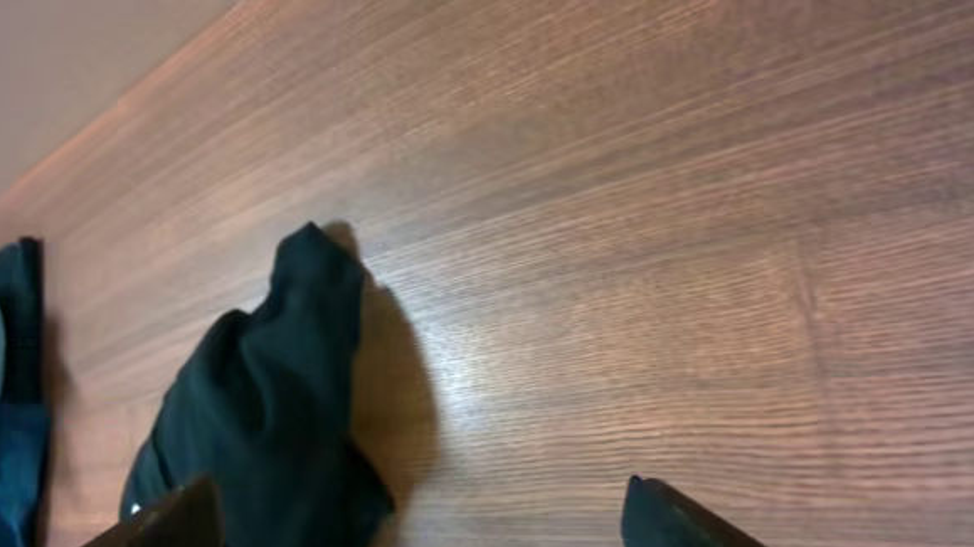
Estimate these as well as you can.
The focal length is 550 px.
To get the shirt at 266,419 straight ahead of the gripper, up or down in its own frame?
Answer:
Down.
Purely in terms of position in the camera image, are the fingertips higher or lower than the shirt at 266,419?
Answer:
Lower.
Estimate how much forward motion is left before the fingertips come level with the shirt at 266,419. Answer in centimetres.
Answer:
15.5 centimetres.
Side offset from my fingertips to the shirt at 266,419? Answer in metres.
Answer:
0.087 metres to the left.
